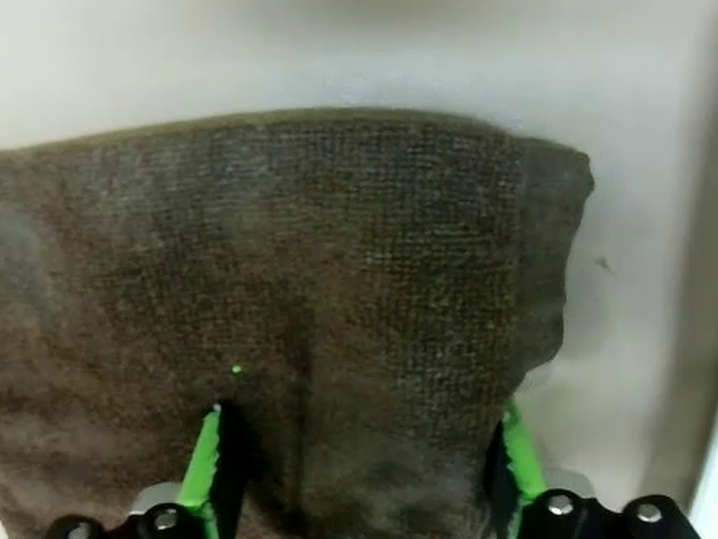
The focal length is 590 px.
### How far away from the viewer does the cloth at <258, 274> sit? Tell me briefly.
0.129 m, roughly.

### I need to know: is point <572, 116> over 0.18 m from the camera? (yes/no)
no

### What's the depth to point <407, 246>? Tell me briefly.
The camera is 0.121 m from point <407, 246>.

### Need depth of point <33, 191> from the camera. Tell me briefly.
0.130 m from the camera.

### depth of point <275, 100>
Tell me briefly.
0.128 m or so.

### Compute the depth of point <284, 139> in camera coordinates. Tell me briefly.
Looks like 0.122 m.

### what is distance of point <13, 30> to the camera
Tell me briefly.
About 0.123 m from the camera.

